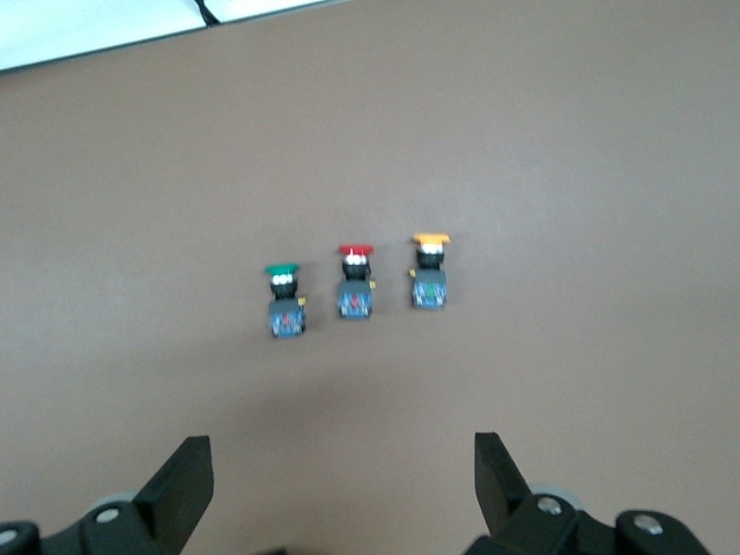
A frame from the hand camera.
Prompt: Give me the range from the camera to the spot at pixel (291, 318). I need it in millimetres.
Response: Estimated at 477 millimetres.

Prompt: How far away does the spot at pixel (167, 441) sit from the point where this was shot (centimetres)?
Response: It's 51.2 centimetres away.

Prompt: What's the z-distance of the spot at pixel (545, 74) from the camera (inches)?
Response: About 19.0 inches.

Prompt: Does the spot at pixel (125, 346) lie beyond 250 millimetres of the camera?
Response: Yes

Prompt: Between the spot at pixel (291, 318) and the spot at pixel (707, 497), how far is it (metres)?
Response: Somewhere around 0.492 metres.

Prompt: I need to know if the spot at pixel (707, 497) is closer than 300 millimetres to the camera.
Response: No

